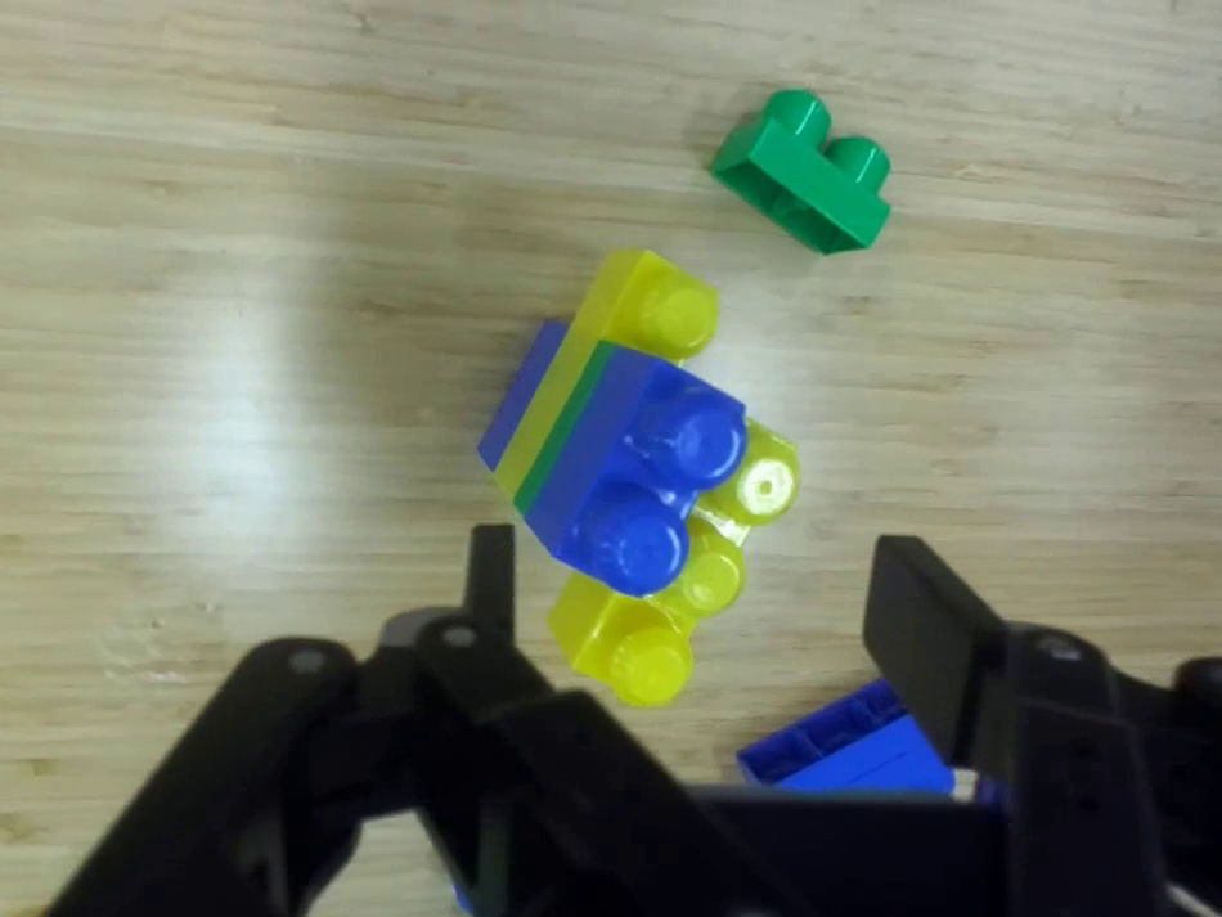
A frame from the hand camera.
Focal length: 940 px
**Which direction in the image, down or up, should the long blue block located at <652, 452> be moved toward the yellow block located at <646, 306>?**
Up

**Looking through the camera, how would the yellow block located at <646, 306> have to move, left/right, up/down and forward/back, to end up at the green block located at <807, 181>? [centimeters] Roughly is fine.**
Right by 7 cm, up by 5 cm and forward by 5 cm

